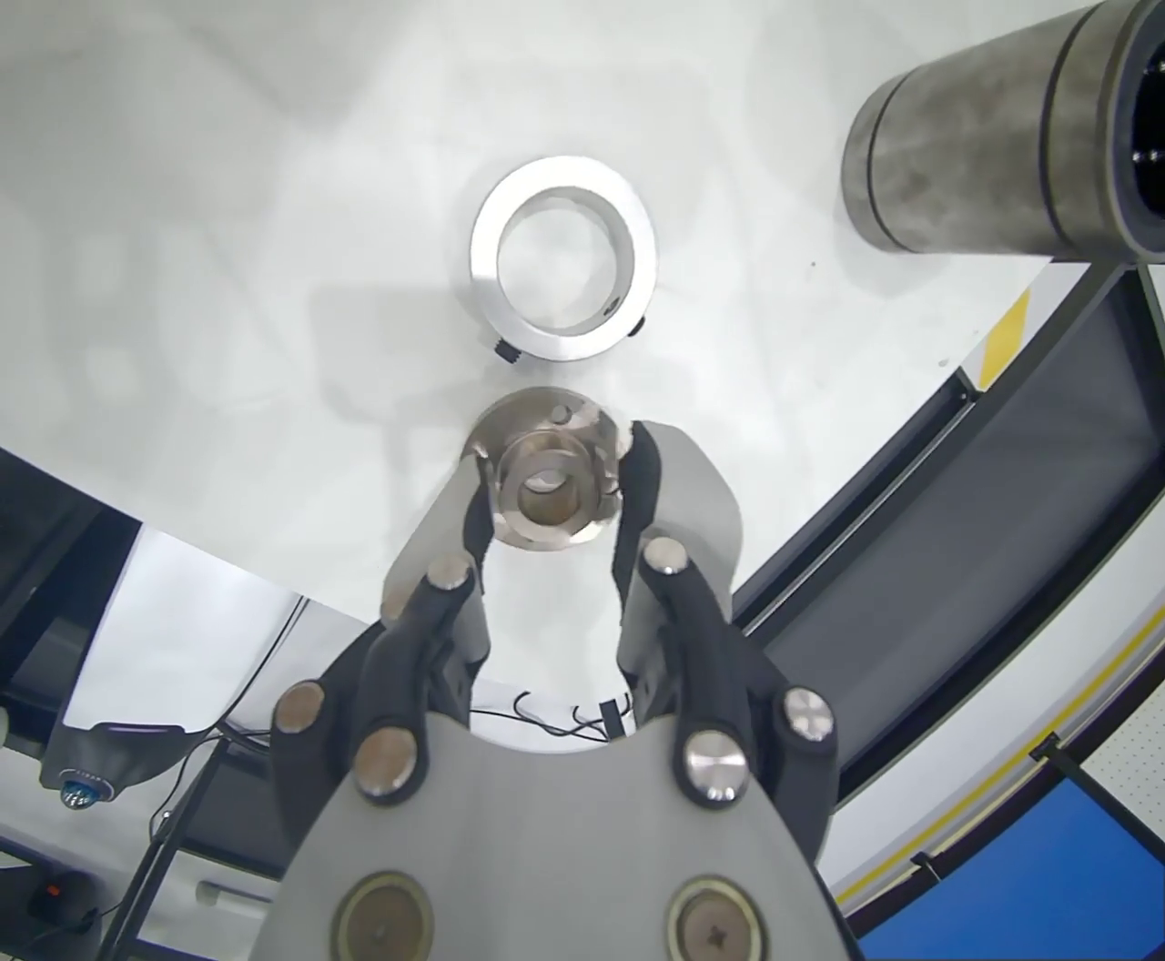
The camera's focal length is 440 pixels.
If the camera had to face away from the cylinder at (x=952, y=151), which way would it rotate, right or left?
Answer: left
Does the left half of the photo contain less or more of the cylinder at (x=952, y=151) than the right half?
Answer: less
